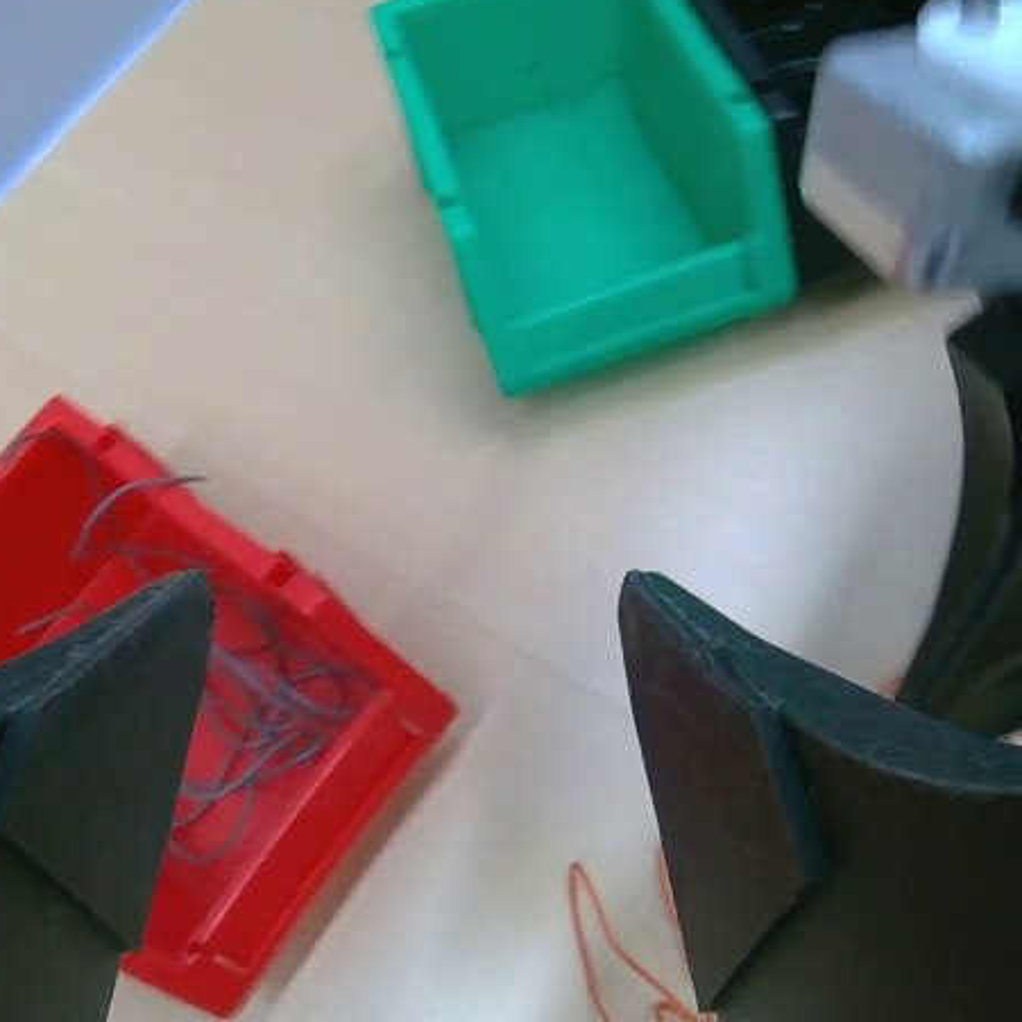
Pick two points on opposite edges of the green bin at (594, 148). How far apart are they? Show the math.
Actual size ≈ 12.2 cm
Edges: (436, 206), (752, 93)
Apparent size = sqrt((752 - 436)^2 + (206 - 93)^2) = 336 px
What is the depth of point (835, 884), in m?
0.069
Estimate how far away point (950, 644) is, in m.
0.206
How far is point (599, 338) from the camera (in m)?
0.342
